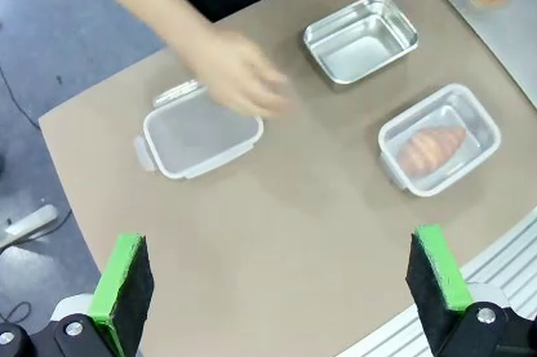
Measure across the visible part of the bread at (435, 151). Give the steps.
Actual size ~ 6.9 cm
Edge pixels: (418, 131), (445, 163)
Size in pixels = sqrt((445 - 418)**2 + (163 - 131)**2) = 42 px
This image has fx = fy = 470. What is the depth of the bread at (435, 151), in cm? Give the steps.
Depth = focal length * actual size / size in pixels = 470 * 6.9 / 42 = 77.2 cm
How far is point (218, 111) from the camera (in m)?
0.785
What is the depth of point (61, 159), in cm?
75.4
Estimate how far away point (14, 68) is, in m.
1.820
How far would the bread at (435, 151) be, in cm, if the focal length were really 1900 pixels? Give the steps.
Depth = focal length * actual size / size in pixels = 1900 * 6.9 / 42 = 312.1 cm
